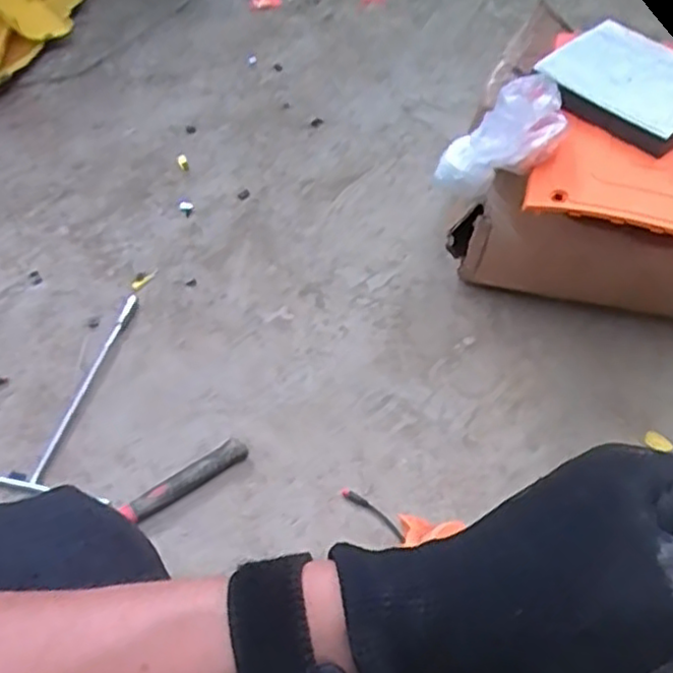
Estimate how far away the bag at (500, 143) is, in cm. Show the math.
Endpoints: (555, 82), (454, 192)
Real size: about 16.2 cm
Apparent size = sqrt((555 - 454)^2 + (192 - 82)^2) = 149 px
Focal length: about 710 px
Distance = focal length * real size / apparent size = 710 * 16.2 / 149 = 77.2 cm
